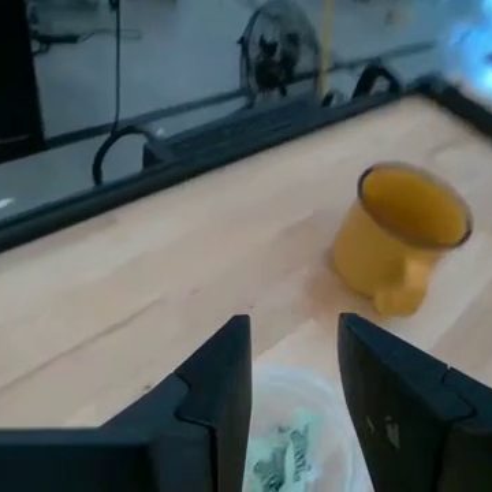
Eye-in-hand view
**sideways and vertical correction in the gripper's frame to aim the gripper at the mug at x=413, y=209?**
16.0 cm right and 6.3 cm down

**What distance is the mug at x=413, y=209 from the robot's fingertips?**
approximately 39.6 cm

